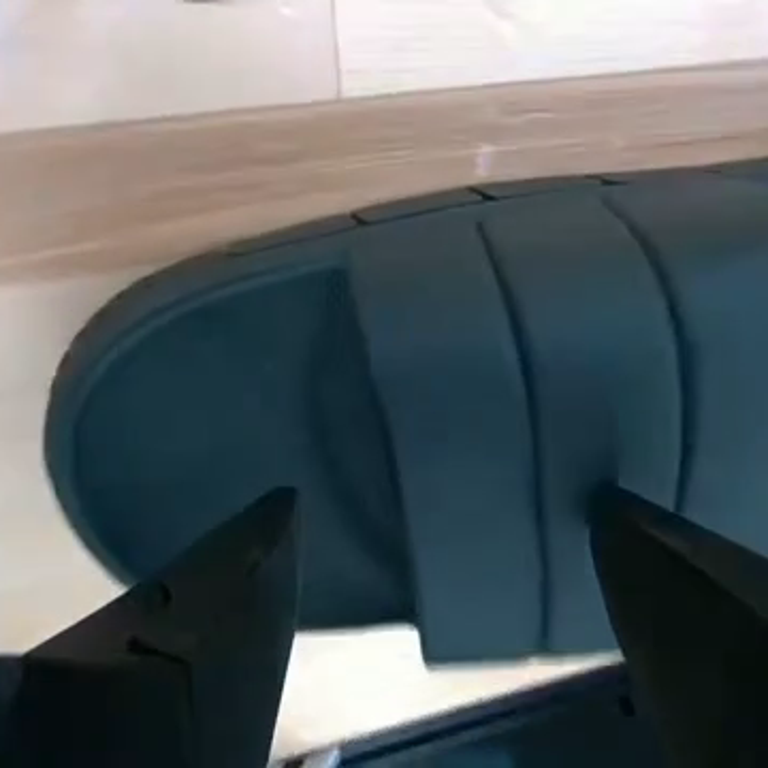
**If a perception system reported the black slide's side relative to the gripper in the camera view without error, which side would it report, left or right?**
right

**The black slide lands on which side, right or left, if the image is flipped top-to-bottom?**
right

